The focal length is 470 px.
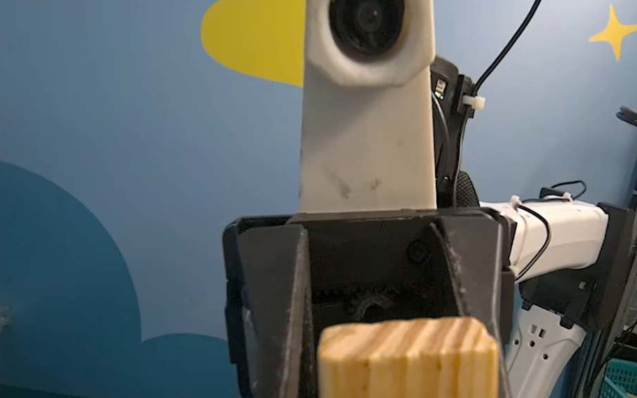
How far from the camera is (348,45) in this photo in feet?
0.439

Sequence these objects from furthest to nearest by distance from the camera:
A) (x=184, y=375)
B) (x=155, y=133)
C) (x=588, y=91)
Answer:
(x=184, y=375) → (x=155, y=133) → (x=588, y=91)

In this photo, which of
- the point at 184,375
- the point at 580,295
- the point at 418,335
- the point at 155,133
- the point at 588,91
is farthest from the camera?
the point at 184,375

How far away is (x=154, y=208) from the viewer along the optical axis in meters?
0.760

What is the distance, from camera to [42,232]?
79.4 centimetres

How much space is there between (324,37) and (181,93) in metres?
0.628

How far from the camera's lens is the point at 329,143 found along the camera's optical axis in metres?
0.153

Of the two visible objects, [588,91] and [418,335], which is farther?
[588,91]

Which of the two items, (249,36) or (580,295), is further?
(249,36)

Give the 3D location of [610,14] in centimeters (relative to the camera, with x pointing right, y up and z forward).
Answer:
(40.3, 23.7, 62.5)

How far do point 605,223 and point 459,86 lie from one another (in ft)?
0.934

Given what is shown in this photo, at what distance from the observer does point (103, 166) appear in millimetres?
759

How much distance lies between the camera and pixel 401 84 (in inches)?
5.43

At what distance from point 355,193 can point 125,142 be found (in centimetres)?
65.7

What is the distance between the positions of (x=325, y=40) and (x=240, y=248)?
0.057 metres

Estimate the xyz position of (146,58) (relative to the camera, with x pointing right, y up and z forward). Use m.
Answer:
(-0.224, 0.171, 0.722)

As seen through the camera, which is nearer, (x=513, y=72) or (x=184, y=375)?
(x=513, y=72)

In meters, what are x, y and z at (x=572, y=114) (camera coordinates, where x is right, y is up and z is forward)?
(0.371, 0.115, 0.653)

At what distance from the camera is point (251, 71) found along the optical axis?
70.2cm

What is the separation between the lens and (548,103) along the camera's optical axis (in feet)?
2.149

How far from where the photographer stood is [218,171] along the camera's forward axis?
2.408 ft

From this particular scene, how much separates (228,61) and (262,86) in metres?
0.052

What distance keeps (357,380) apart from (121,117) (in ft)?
2.407
